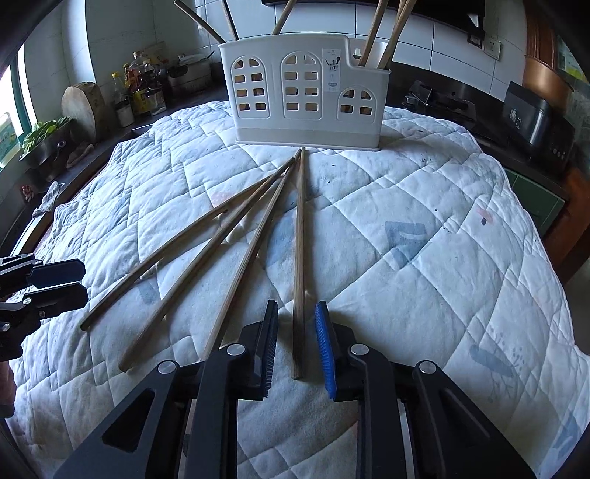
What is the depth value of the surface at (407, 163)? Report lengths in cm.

around 23.3 centimeters

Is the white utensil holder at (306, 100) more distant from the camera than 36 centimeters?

no

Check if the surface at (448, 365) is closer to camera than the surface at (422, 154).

yes

